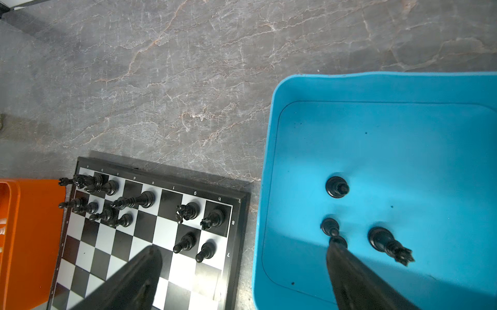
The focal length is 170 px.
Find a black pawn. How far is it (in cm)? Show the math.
Location: (207, 251)
Endpoints: (200, 262), (212, 243)
Size in pixels = √((212 − 200)² + (262 − 243)²) = 22 px
Real size ≈ 2.2 cm
Depth = focal length × real size / size in pixels = 170 × 2.2 / 22 = 17.0 cm
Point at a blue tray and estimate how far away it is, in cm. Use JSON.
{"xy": [401, 132], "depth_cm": 16.2}
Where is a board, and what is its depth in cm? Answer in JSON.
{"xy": [97, 248], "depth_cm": 24.0}
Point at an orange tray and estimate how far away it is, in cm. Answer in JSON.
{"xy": [37, 210], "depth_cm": 26.2}
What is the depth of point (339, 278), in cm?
8.3
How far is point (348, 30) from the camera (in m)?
0.189
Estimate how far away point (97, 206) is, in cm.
24.7
